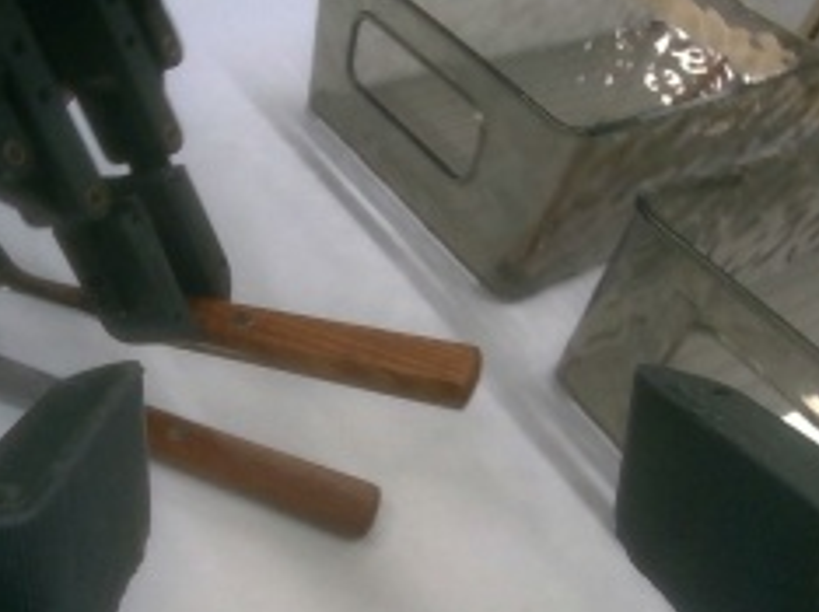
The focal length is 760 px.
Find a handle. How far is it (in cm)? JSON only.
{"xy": [414, 368], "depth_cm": 18.0}
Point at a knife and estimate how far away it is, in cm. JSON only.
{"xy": [306, 491], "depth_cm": 21.5}
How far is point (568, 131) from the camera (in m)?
0.232
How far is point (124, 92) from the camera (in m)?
0.186
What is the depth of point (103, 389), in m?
0.089
